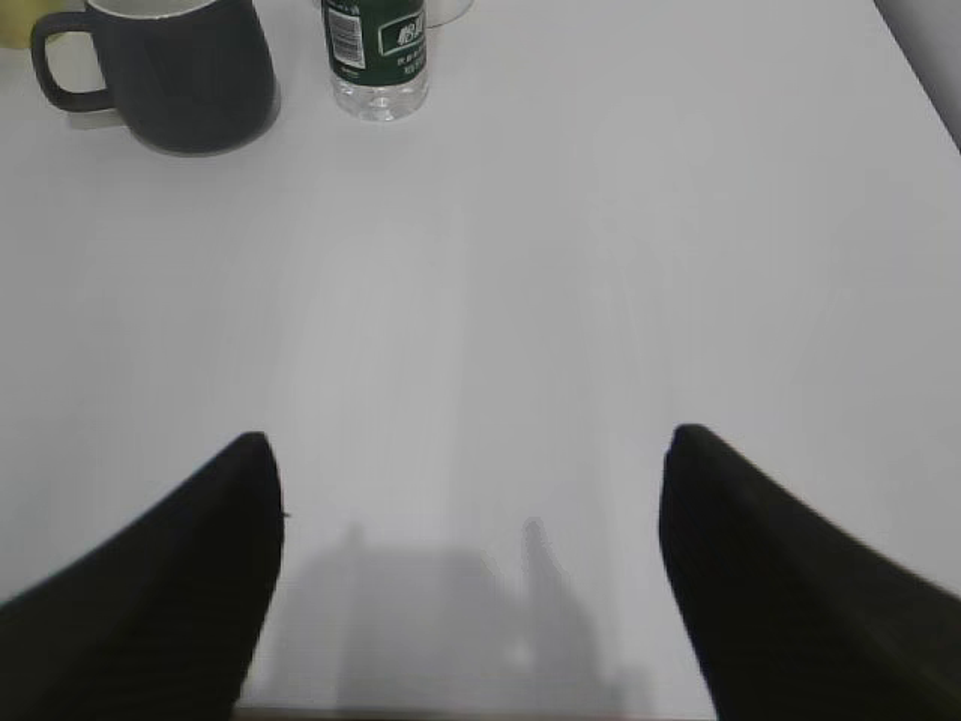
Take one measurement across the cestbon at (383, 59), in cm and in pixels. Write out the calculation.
Actual span ≈ 5.4 cm
Opposite edges: (329, 62), (427, 57)
Apparent span = √((427 − 329)² + (62 − 57)²) = 98 px
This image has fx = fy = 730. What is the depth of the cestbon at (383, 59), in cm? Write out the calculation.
Depth = focal length × actual span / apparent span = 730 × 5.4 / 98 = 40.2 cm
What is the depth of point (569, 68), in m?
0.458
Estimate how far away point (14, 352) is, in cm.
32.2
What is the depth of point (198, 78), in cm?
36.5
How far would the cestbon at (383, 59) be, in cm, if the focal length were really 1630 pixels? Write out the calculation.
Depth = focal length × actual span / apparent span = 1630 × 5.4 / 98 = 89.8 cm
